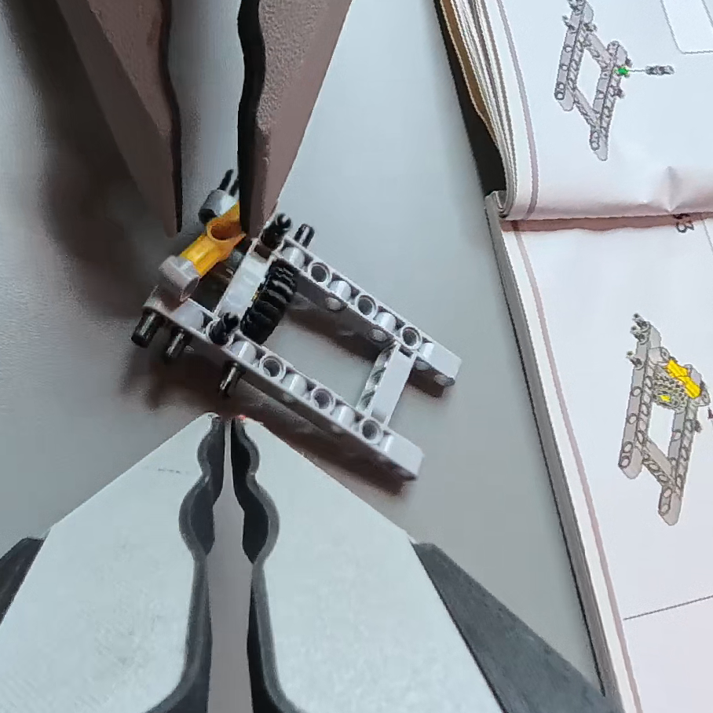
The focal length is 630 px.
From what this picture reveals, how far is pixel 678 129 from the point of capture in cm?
25.5

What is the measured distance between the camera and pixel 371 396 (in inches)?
7.20

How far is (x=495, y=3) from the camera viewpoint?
0.237 meters

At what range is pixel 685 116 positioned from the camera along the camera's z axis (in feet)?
0.846

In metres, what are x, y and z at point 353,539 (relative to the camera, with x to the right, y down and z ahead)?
(-0.001, 0.029, 0.095)

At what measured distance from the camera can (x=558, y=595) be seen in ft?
0.642

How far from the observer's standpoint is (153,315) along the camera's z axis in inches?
6.11

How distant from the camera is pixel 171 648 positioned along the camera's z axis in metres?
0.069

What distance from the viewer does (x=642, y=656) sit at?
0.195m

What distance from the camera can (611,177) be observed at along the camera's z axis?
23.6cm
